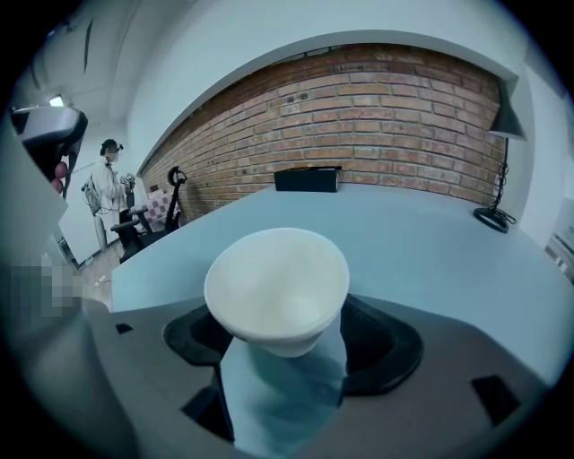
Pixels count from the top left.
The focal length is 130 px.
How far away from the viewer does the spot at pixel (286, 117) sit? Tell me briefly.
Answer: From the viewpoint of this photo, the spot at pixel (286, 117) is 58.5 centimetres away.
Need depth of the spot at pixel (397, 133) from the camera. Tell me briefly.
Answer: Looking through the camera, the spot at pixel (397, 133) is about 40.5 centimetres away.
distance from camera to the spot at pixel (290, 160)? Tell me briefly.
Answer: In this image, the depth of the spot at pixel (290, 160) is roughly 68.7 centimetres.
